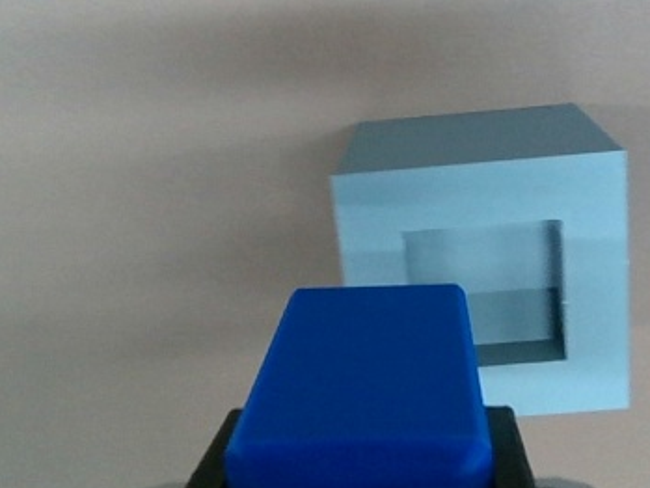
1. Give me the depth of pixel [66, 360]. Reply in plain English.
Pixel [66, 360] sits 13.8 inches from the camera.
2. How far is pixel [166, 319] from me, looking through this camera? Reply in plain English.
The photo places pixel [166, 319] at a depth of 13.2 inches.
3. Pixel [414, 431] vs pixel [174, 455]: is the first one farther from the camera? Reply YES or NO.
NO.
